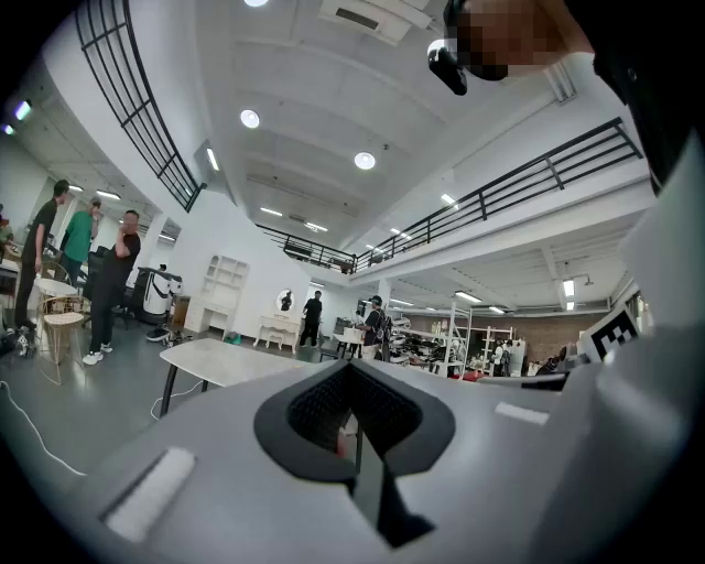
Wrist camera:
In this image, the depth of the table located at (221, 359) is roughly 2.7 ft.
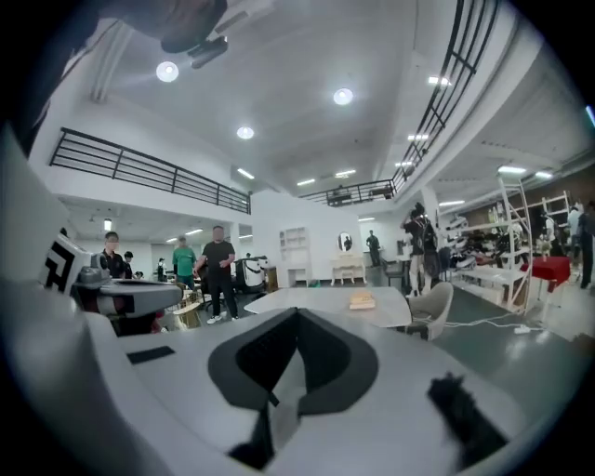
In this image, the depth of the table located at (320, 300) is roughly 3.3 ft.
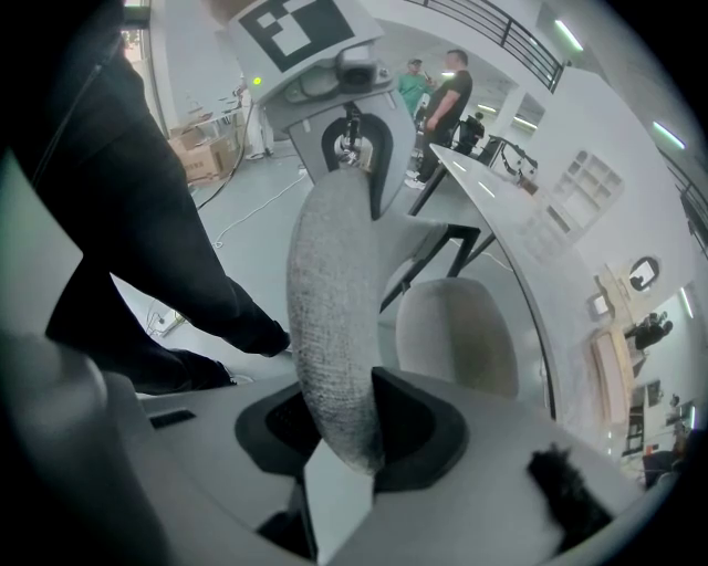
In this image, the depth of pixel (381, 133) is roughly 0.4 ft.
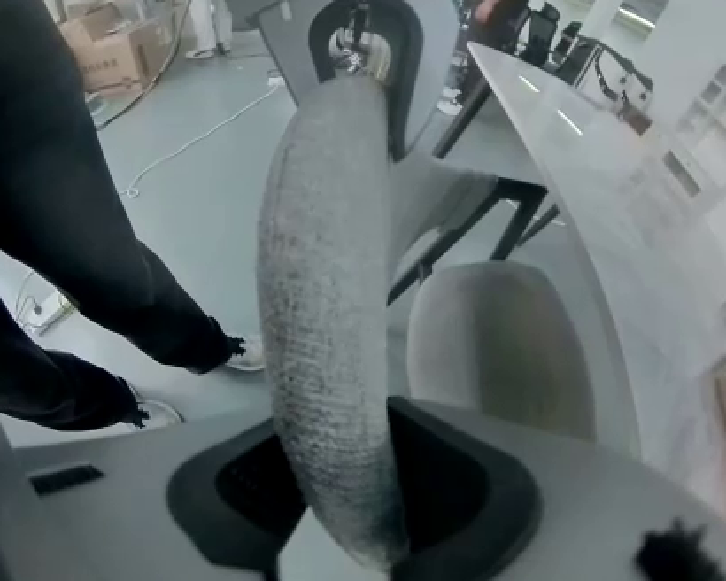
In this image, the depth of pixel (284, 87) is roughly 4.9 ft.
